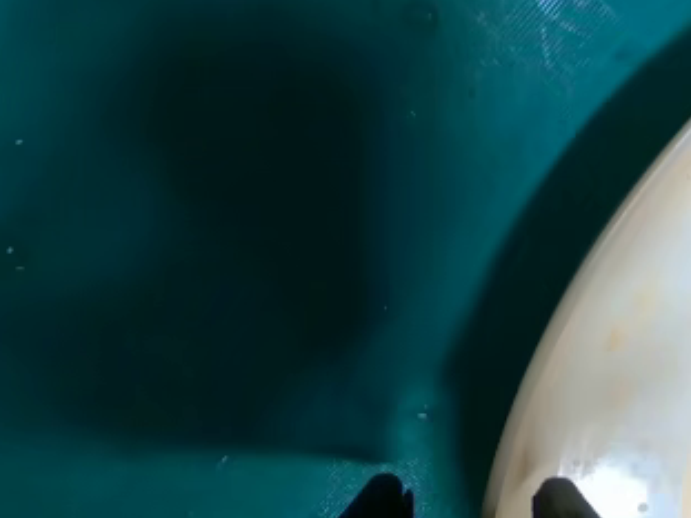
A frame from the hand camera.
Question: Estimate depth: the surface at (487,434). Give it in m.
Answer: 0.104

Question: Can you tell if the surface at (421,356) is more than 0.24 m away from the camera? Answer yes or no.
Answer: No.

Question: the surface at (672,85) further than 0.069 m from cam
Answer yes or no.
Answer: Yes.

Question: For this image, determine the depth of the surface at (672,234). Give it in m.
Answer: 0.087

Question: Tell me how far it is between the surface at (158,81) and the surface at (421,356). Give it in m.
Answer: 0.050

Question: Please tell me the depth of the surface at (158,81) as seen from the camera. Give it in m.
Answer: 0.095

Question: Is the surface at (385,116) out past 0.04 m from the camera? Answer yes or no.
Answer: Yes.

Question: Looking at this photo, what's the depth of the surface at (461,436) in m?
Answer: 0.106

